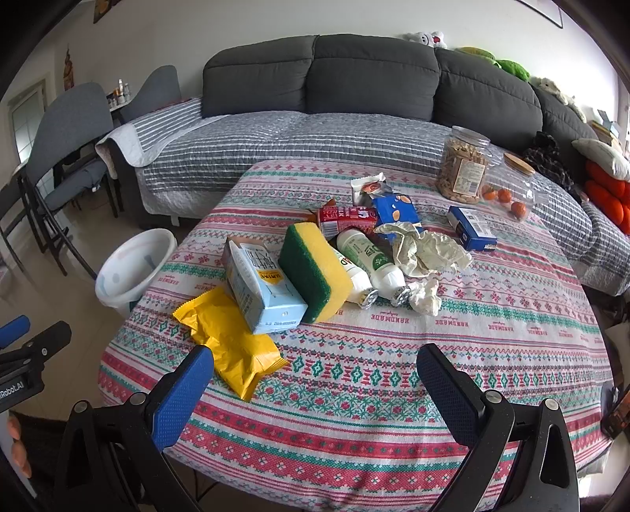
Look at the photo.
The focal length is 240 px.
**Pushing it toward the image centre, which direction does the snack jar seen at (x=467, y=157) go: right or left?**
left

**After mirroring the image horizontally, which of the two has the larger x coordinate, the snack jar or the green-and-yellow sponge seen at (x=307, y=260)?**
the green-and-yellow sponge

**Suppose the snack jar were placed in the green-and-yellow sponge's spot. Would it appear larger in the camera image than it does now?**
yes

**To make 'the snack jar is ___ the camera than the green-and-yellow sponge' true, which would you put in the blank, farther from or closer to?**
farther from

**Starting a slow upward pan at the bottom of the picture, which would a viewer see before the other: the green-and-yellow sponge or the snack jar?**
the green-and-yellow sponge

